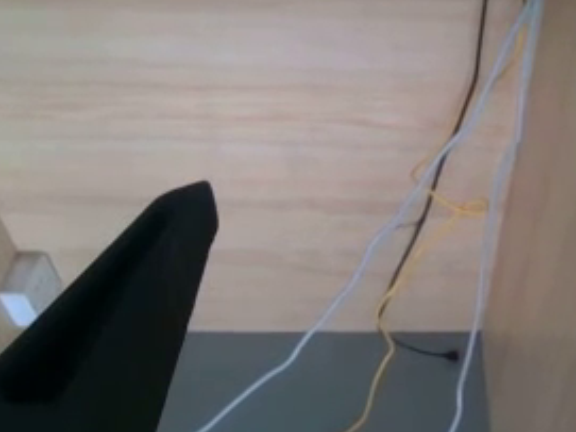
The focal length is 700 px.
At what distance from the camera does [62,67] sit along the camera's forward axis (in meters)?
0.963

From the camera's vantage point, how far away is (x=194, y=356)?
1306 mm

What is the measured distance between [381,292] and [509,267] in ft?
0.956

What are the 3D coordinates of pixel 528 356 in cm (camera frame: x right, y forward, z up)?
(30.6, 84.9, -18.1)

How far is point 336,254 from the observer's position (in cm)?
116.3

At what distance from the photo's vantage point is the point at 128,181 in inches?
43.42

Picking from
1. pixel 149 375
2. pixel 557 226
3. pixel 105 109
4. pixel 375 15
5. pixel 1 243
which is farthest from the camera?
pixel 1 243

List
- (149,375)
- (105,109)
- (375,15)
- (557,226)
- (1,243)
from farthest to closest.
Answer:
(1,243) > (105,109) > (375,15) > (557,226) > (149,375)

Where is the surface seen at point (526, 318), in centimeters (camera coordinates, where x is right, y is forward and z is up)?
(30.8, 86.4, -13.4)

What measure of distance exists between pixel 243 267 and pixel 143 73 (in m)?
0.391

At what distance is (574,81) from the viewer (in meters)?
0.646

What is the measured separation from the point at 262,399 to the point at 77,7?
685 mm

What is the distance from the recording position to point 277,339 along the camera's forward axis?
130.2 cm

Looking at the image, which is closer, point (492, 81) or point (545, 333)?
point (545, 333)

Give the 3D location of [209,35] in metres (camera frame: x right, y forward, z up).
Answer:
(-0.092, 0.897, 0.222)

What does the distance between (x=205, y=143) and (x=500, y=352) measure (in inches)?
21.27

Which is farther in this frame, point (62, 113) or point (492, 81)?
point (62, 113)

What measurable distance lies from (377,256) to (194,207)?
1.041m

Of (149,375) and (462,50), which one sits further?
(462,50)

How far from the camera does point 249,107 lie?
3.172ft

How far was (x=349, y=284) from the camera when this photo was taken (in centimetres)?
120.6

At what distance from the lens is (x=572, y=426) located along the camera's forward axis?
64.6 centimetres

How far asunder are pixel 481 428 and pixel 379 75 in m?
0.634
